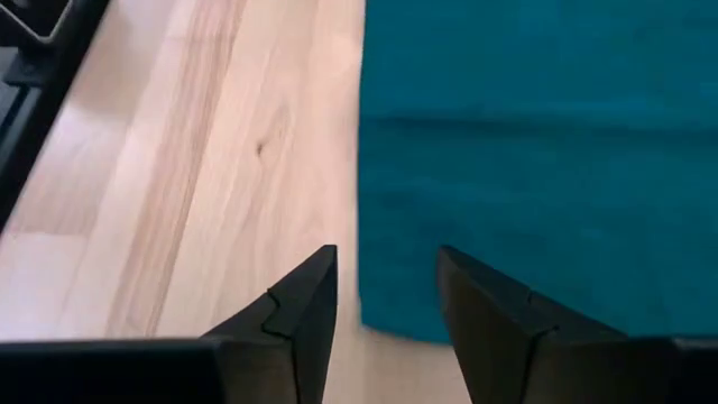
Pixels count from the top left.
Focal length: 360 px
### Depth reading at the surface at [184, 174]? No need to be exact.
Approx. 19cm

### Which is nearer to the camera, would you say: the surface at [118, 314] or the surface at [198, 94]?
The surface at [118, 314]

### Checking: how far is the surface at [487, 35] from my camera right now? No need to be exact.
Approx. 21cm

### What's the camera depth reading for the surface at [609, 149]? No need to be exact.
Approx. 18cm

### Less than 9cm from the camera: is that where the surface at [340, 95] is?
Nope

### Measure the straight-line distance from the surface at [609, 149] to the surface at [118, 314]. No need to be exact.
Approx. 25cm

